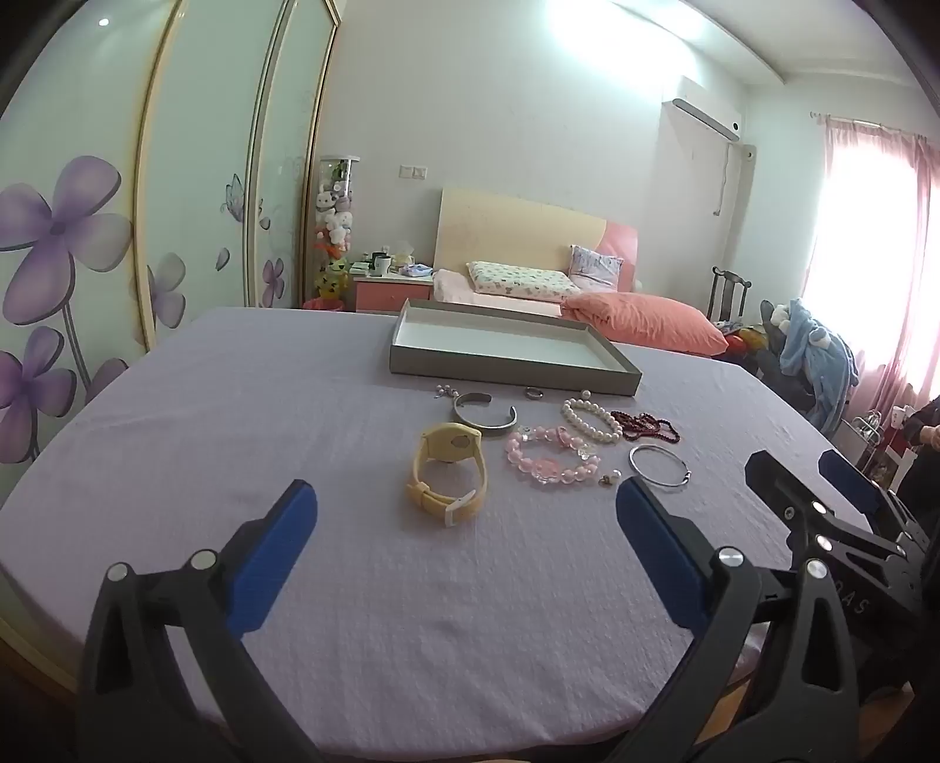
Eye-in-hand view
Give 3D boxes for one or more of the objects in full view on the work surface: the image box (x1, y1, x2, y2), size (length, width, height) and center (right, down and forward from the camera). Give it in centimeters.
1. yellow wristwatch: [407, 423, 488, 526], [7.3, 6.0, 3.5], [-1.4, 7.1, 25.6] cm

